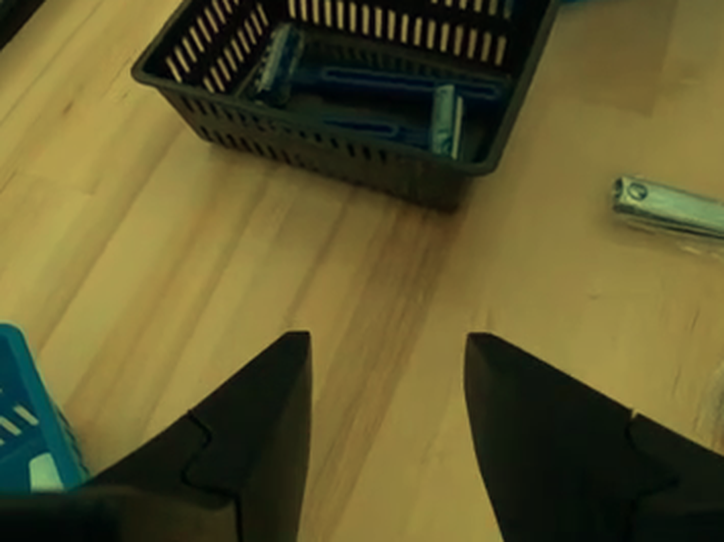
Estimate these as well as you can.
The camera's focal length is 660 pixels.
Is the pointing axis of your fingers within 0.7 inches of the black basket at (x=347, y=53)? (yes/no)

No

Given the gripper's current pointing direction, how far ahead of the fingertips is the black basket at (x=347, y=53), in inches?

10.0 inches

